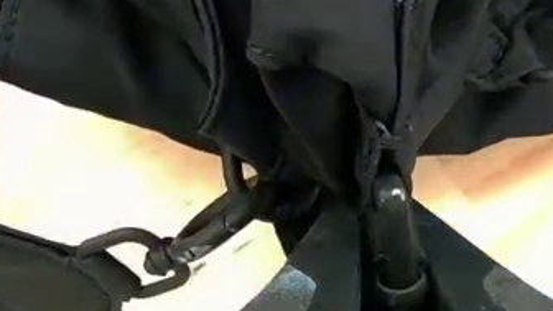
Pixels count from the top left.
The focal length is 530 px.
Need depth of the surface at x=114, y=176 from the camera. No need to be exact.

18 centimeters

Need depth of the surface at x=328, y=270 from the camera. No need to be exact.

7 centimeters

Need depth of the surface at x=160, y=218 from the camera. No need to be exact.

18 centimeters

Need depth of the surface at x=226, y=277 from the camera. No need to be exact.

17 centimeters

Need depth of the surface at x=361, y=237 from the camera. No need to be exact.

8 centimeters

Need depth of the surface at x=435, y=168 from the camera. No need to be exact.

17 centimeters

